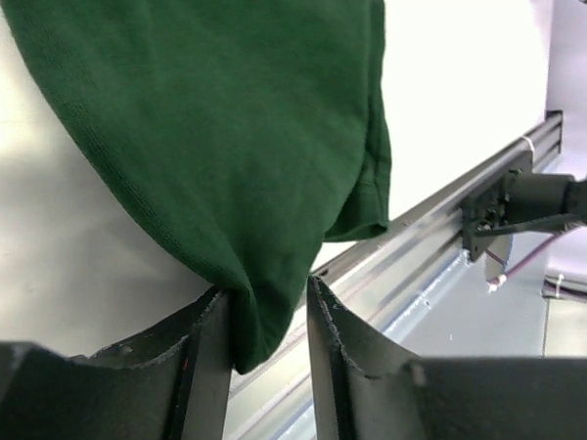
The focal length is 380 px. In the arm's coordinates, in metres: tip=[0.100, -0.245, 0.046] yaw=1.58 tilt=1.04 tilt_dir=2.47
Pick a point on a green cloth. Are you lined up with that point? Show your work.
Green cloth: pixel (227, 116)
Going straight down, the gripper lands at: (242, 274)
Gap right in the picture ≈ -0.005 m
Gap up in the picture ≈ 0.064 m
Picture right, in the arm's axes = (cos(yaw), sin(yaw)) = (cos(1.58), sin(1.58)) = (-0.009, 1.000)
Picture up, in the arm's axes = (-sin(yaw), cos(yaw)) = (-1.000, -0.009)
Move = gap right × picture right + gap up × picture up = -0.005 × (-0.009, 1.000) + 0.064 × (-1.000, -0.009) = (-0.064, -0.006) m
Target = tip + move = (0.100, -0.245) + (-0.064, -0.006) = (0.036, -0.251) m
Distance to move = √((-0.064)² + (-0.006)²) = 0.064 m
Lined up (within 0.02 m)? 0.064 ≥ 0.02, so no
